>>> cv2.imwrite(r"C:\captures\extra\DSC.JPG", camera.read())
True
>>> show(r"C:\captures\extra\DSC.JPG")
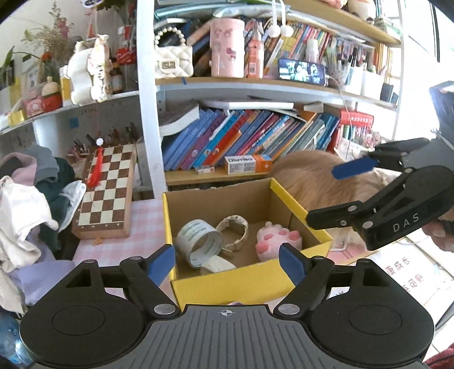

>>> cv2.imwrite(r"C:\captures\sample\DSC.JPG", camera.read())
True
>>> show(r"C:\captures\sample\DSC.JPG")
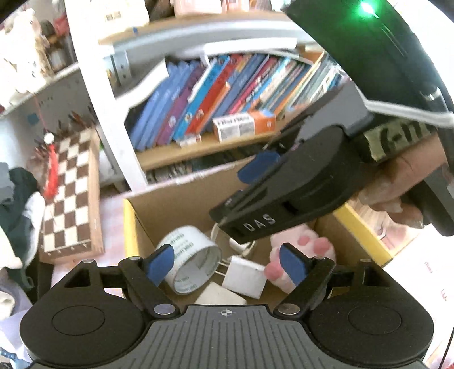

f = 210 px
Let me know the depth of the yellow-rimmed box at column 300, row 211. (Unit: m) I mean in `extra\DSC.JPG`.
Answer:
0.358 m
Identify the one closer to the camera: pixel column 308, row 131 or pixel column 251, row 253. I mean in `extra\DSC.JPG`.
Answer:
pixel column 251, row 253
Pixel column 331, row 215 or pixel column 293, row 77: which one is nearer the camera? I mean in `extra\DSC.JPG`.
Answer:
pixel column 331, row 215
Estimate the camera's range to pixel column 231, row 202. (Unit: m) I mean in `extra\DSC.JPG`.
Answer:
0.450 m
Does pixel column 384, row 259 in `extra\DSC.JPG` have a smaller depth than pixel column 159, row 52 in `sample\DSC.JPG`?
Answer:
yes
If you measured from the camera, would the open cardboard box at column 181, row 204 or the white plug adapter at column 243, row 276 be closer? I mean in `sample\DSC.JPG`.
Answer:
the white plug adapter
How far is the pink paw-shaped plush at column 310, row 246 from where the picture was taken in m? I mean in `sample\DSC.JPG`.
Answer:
0.223 m
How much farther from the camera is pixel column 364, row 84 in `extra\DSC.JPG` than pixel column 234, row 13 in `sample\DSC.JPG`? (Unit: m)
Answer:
0.255 m
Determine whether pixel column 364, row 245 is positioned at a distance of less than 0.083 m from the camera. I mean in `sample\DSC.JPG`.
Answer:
no
